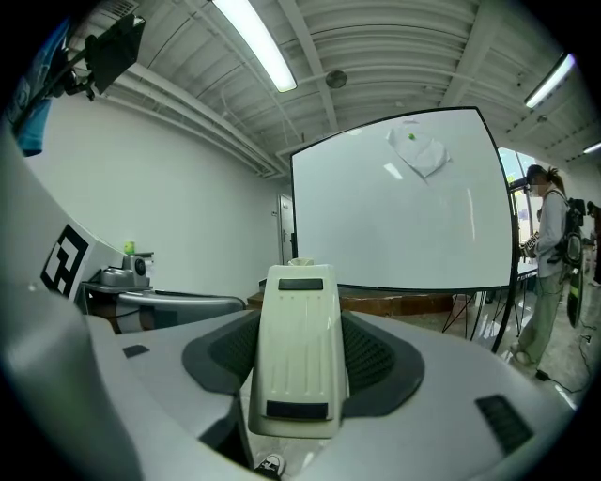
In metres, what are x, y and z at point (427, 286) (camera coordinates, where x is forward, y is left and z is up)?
(0.509, -0.582, -0.215)

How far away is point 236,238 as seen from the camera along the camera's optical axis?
2186mm

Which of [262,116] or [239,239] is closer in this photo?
[262,116]

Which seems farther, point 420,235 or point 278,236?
point 278,236

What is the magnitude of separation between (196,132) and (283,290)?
2.211 metres

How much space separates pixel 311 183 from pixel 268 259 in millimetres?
2391

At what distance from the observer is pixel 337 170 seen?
750 mm

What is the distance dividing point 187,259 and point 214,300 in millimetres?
1841

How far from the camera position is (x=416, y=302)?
145.6 cm

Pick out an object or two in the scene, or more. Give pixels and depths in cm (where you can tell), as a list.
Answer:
- person (547,253)
- cream eraser (299,348): 7.6 cm
- whiteboard (395,211): 59.0 cm

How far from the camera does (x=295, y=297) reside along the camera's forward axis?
9.1 centimetres

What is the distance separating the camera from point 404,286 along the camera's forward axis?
1.888ft

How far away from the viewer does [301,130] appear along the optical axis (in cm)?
197.5

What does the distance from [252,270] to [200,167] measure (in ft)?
6.071

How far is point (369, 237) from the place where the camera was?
0.669m

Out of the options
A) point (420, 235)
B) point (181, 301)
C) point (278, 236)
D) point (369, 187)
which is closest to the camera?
point (181, 301)

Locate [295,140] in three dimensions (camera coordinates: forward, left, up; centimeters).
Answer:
(216.1, 10.6, 171.2)

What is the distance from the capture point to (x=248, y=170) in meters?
2.406
